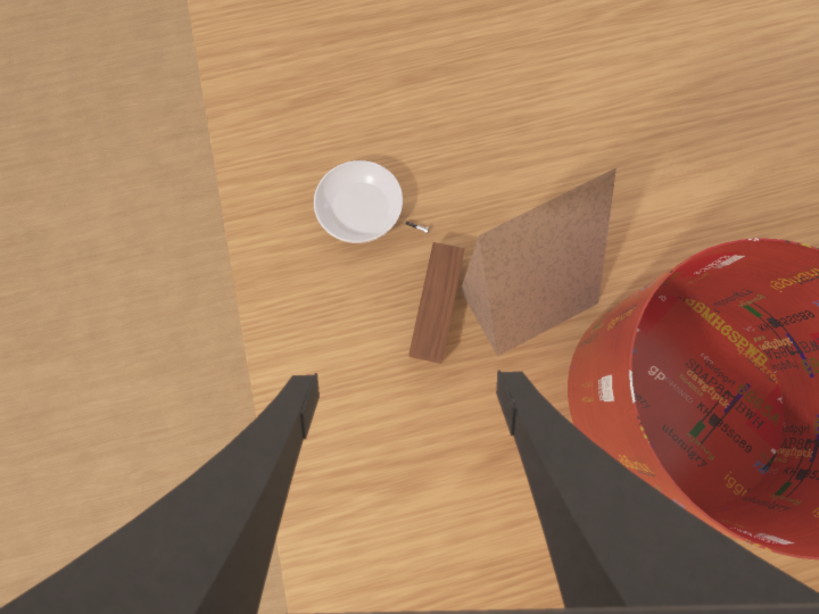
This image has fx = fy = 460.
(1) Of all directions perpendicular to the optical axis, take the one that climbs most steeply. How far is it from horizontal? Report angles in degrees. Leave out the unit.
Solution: 14
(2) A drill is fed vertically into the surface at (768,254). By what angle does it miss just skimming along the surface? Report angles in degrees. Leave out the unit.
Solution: 1
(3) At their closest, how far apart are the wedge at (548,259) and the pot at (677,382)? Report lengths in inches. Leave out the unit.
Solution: 0.4
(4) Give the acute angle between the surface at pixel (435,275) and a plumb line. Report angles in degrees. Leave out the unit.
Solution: 90
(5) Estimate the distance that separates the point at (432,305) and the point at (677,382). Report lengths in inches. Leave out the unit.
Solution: 8.6
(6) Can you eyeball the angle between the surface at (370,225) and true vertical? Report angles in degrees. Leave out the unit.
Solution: 89
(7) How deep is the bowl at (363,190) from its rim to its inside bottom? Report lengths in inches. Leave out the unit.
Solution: 0.6
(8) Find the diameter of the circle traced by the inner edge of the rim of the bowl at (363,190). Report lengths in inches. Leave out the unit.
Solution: 3.1
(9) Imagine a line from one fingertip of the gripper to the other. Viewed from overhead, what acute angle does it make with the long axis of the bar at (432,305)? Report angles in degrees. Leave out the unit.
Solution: 77
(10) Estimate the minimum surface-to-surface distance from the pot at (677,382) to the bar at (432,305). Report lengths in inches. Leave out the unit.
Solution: 4.3
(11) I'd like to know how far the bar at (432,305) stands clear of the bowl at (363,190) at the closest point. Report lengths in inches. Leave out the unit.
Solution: 1.5
